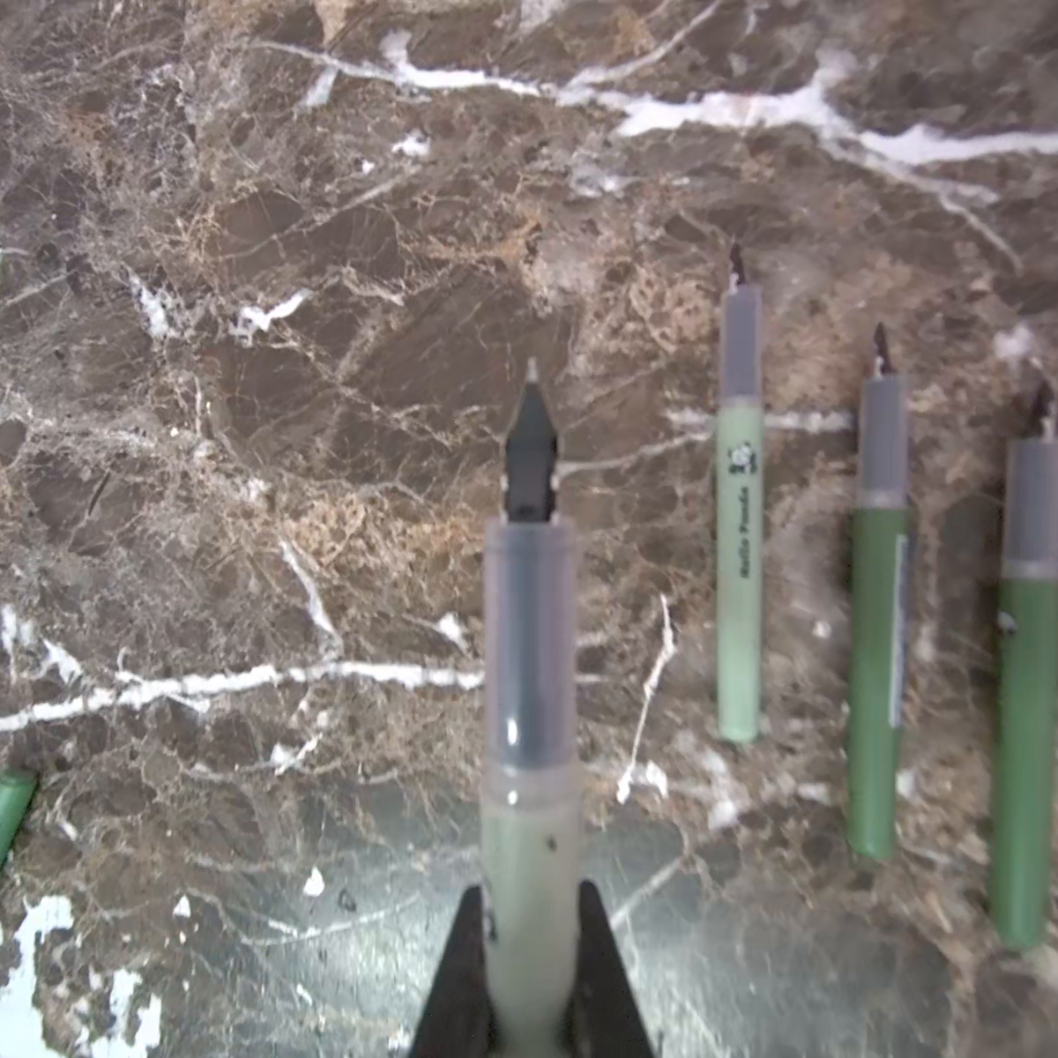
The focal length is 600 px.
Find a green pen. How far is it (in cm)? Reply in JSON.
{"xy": [741, 310], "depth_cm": 15.9}
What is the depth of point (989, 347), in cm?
15.0
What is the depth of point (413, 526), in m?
0.186
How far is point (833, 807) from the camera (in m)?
0.154
